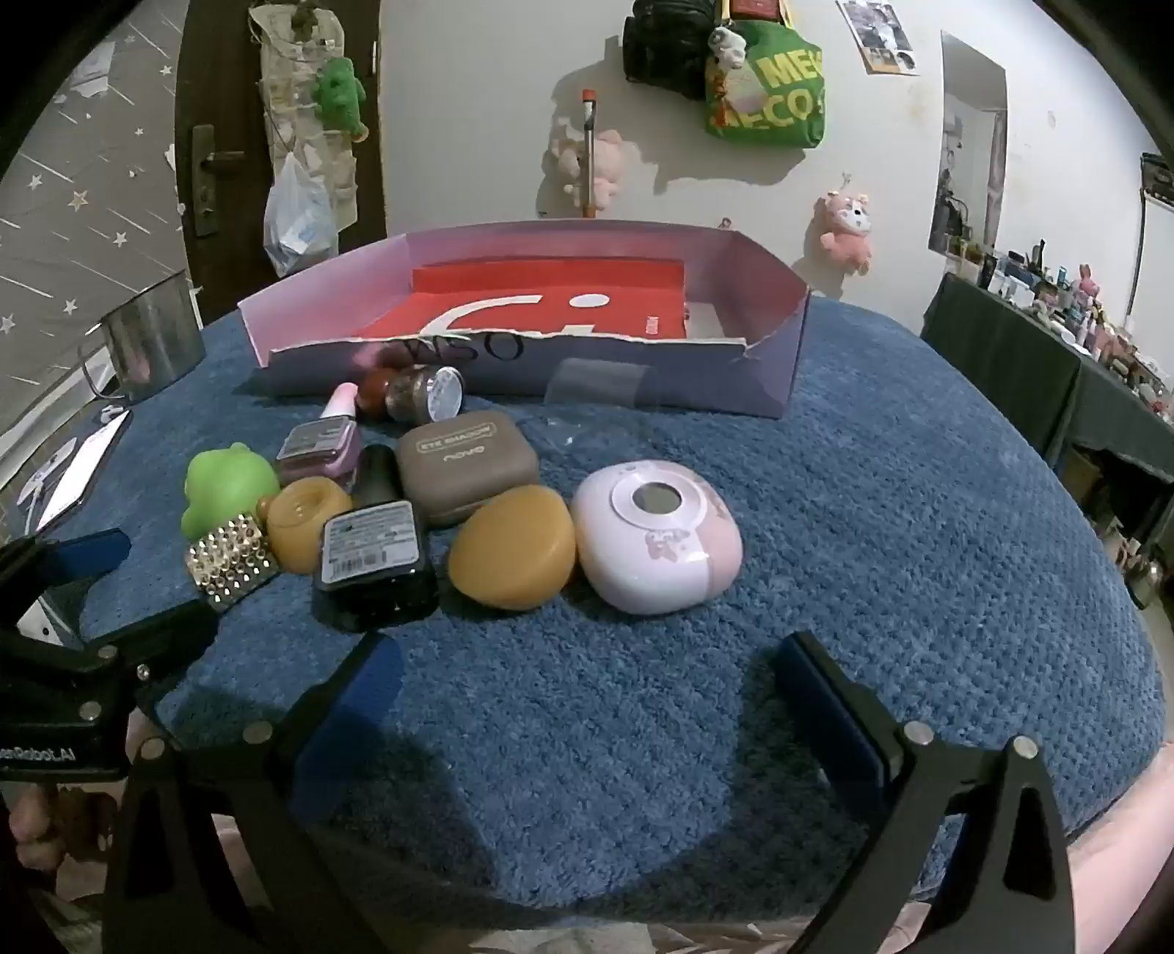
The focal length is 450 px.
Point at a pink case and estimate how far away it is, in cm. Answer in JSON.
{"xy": [657, 536], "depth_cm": 11.5}
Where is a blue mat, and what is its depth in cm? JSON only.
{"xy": [880, 550], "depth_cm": 13.9}
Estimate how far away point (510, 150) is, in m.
0.989
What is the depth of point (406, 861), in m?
0.071
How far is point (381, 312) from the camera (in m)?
0.343
